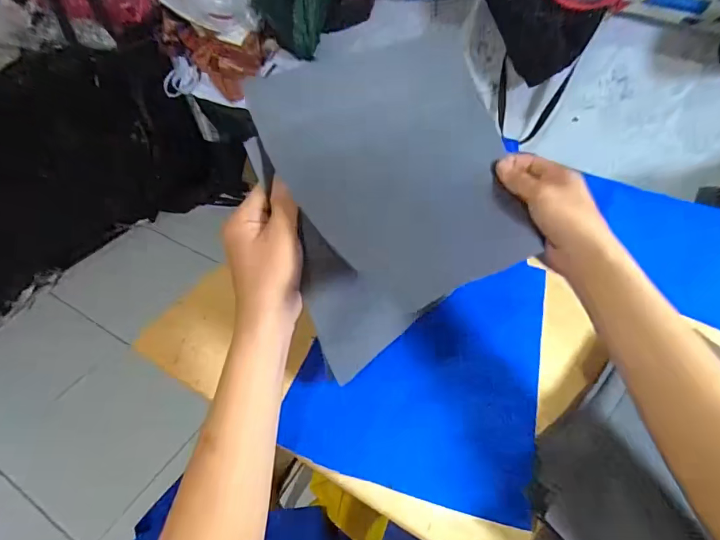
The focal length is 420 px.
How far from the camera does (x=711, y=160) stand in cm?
108.4

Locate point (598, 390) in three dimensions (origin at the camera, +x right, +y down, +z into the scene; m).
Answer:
(0.215, 0.108, 0.364)

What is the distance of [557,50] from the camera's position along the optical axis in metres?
1.012

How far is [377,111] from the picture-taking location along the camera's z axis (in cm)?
35.7

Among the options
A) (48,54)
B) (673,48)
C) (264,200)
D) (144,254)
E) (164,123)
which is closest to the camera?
(264,200)

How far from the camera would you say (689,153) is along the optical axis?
109.9 cm

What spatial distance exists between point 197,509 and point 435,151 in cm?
33.4

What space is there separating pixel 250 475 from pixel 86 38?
149.2cm

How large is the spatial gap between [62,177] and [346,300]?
1.479 meters

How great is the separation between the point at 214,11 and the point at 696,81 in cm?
141.4

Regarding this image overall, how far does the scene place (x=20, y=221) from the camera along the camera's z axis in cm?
141.9

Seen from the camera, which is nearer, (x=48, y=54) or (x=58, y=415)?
(x=48, y=54)

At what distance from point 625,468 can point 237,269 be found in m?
0.336

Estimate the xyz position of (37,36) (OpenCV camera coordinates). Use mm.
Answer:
(-894, -650, 1209)

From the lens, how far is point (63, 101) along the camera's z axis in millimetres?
1321

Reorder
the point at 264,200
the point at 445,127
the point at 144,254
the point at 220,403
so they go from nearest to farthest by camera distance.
1. the point at 220,403
2. the point at 264,200
3. the point at 445,127
4. the point at 144,254

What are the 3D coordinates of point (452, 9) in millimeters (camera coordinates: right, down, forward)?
(275, -770, 1222)

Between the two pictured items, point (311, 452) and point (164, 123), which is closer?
point (311, 452)

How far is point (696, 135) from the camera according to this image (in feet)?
3.492

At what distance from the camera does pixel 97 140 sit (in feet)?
4.781

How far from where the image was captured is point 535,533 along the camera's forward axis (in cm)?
30.7

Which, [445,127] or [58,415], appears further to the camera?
[58,415]

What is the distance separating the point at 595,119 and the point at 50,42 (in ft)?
5.153
